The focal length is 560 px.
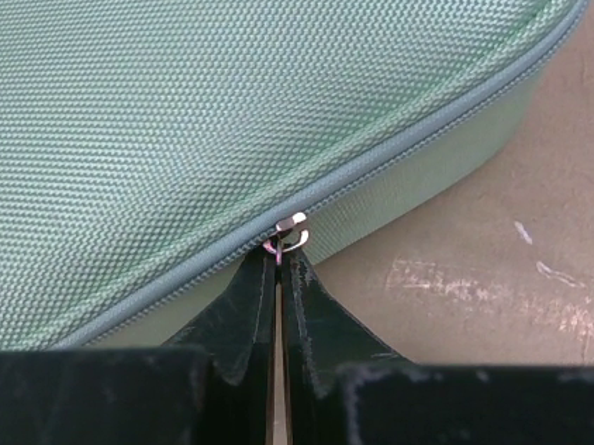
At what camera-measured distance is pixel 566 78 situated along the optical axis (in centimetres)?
21.4

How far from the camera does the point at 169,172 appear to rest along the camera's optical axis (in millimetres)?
112

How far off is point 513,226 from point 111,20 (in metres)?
0.15

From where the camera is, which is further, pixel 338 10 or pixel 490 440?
pixel 338 10

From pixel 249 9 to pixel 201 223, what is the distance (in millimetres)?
49

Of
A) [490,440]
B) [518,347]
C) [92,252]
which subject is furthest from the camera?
[518,347]

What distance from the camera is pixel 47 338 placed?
0.358 feet

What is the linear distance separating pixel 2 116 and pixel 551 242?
7.15 inches

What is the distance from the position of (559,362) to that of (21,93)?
12.5 centimetres

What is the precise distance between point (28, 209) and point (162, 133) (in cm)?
3.2

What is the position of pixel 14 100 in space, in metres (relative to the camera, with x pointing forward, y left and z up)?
(0.123, 0.065, 0.028)

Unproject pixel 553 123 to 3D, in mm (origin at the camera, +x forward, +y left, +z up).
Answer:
(212, -98, 38)

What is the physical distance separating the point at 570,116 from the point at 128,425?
219 millimetres

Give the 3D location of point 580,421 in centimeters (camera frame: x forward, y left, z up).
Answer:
(3.2, -1.6, -1.1)

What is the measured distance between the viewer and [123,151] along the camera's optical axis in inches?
4.51

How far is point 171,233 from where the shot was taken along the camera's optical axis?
11.2 cm

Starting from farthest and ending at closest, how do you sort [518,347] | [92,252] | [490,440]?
[518,347] > [92,252] > [490,440]

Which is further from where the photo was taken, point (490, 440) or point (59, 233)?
point (59, 233)

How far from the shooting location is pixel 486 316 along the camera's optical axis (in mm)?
202

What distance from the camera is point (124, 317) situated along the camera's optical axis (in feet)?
0.37

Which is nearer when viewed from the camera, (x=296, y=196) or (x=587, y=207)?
(x=296, y=196)

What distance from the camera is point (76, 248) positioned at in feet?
0.36

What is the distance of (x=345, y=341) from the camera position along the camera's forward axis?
84 mm
